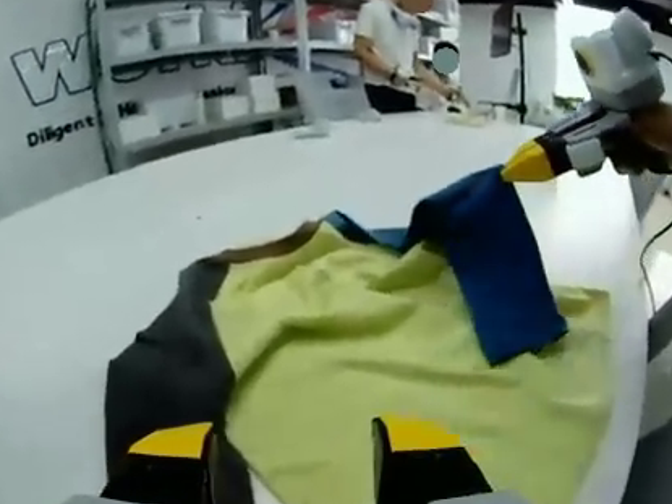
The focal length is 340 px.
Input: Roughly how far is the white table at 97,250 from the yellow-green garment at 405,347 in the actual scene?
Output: 440 millimetres.
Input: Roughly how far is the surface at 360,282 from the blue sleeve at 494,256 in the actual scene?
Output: 129 millimetres.
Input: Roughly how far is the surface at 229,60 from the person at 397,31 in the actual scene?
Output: 1698 millimetres.
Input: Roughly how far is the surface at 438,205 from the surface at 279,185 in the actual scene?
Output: 382 millimetres.
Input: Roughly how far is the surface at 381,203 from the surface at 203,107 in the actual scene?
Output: 2030 millimetres.
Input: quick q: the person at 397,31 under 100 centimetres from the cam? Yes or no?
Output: No.
